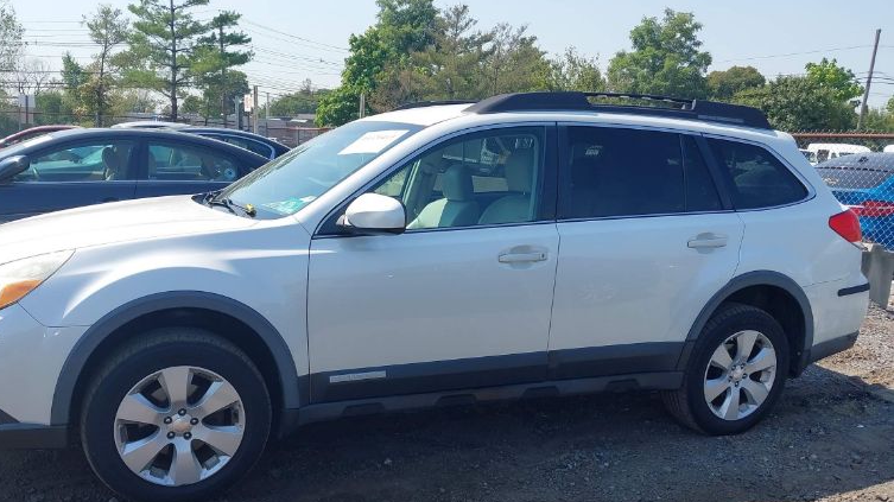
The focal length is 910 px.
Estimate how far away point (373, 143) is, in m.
4.71
